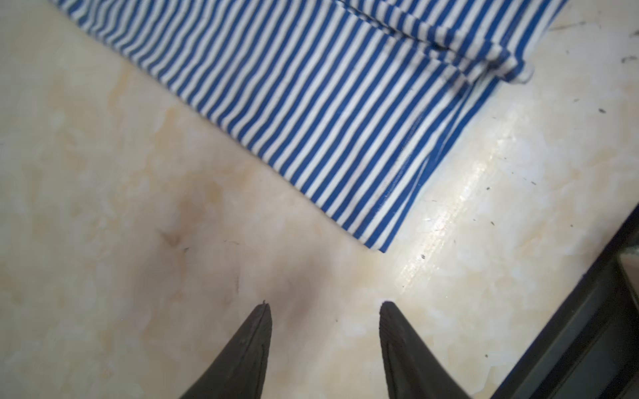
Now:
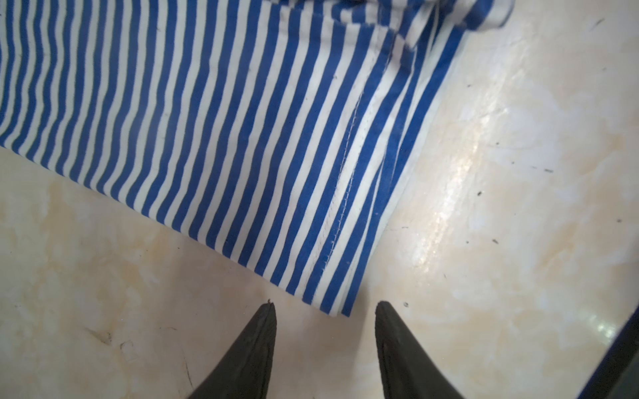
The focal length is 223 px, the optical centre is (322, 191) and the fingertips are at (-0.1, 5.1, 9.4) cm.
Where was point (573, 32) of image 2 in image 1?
[561, 102]
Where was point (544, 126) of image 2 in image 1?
[536, 154]
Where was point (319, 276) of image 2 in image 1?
[371, 218]
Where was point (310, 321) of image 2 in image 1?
[351, 254]
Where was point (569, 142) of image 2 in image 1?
[549, 168]
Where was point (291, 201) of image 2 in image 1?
[362, 163]
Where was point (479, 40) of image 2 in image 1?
[505, 91]
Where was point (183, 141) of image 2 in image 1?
[292, 104]
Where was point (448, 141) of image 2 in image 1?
[474, 149]
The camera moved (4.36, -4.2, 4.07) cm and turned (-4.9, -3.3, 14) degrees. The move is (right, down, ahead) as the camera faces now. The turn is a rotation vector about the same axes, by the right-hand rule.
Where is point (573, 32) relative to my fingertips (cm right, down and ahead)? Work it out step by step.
Same point in image 1: (561, 102)
Lens distortion: small
Corrected for the turn = (561, 102) rotated by (4.9, 3.3, -14) degrees = (569, 8)
Disparity in y = 8 - 32 = -24 px
Pixels from centre = 8 - 191 = -183 px
Depth = (focal length × move down - pixels from centre × move ahead) / disparity = (223 × (-4.2) - (-183) × 4.07) / (-24) = (-936.6 - (-744.81)) / (-24) = -191.79 / (-24) = 8.0 cm
Right of the camera ≈ 9.0 cm
Down from the camera ≈ -5.4 cm
From the fingertips = (right, down, depth) - fingertips = (9.0, -5.4, 8.0) - (-0.1, 5.1, 9.4) = (9.1, -10.5, -1.4) cm
Would closing now pinch that exact spot? no
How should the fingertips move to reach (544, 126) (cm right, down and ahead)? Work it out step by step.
Same point in image 1: (536, 154)
Lens distortion: small
Corrected for the turn = (536, 154) rotated by (4.9, 3.3, -14) degrees = (549, 74)
Disparity in y = 74 - 126 = -52 px
Pixels from centre = 74 - 191 = -117 px
Depth = (focal length × move down - pixels from centre × move ahead) / disparity = (223 × (-4.2) - (-117) × 4.07) / (-52) = (-936.6 - (-476.19)) / (-52) = -460.41 / (-52) = 8.9 cm
Right of the camera ≈ 8.9 cm
Down from the camera ≈ -2.4 cm
From the fingertips = (right, down, depth) - fingertips = (8.9, -2.4, 8.9) - (-0.1, 5.1, 9.4) = (9.0, -7.5, -0.5) cm
Would closing now pinch that exact spot? no
